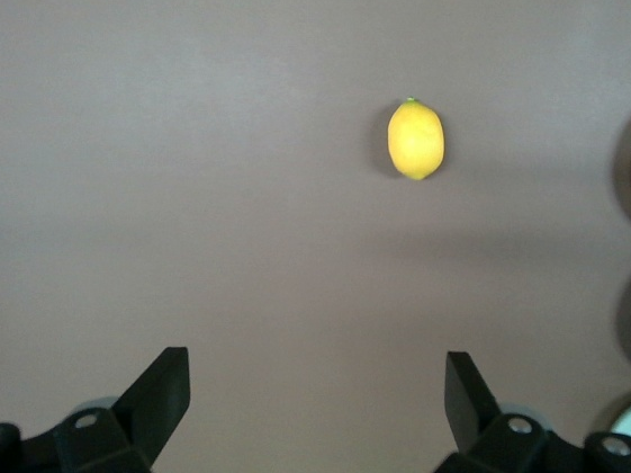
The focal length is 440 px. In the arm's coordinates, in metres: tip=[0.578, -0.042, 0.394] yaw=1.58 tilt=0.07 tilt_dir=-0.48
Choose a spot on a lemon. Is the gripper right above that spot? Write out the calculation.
Lemon: pixel (415, 135)
Going straight down, the gripper lands at: (347, 211)
Error right in the image ≈ 0.079 m
Error up in the image ≈ 0.091 m
Image right, in the arm's axes = (cos(yaw), sin(yaw)) = (cos(1.58), sin(1.58)) = (-0.009, 1.000)
Image up, in the arm's axes = (-sin(yaw), cos(yaw)) = (-1.000, -0.009)
Move = error right × image right + error up × image up = 0.079 × (-0.009, 1.000) + 0.091 × (-1.000, -0.009) = (-0.092, 0.078) m
Target = tip + move = (0.578, -0.042) + (-0.092, 0.078) = (0.486, 0.036) m
Length of the move = √((-0.092)² + 0.078²) = 0.121 m
Lined up (within 0.02 m)? 0.121 ≥ 0.02, so no
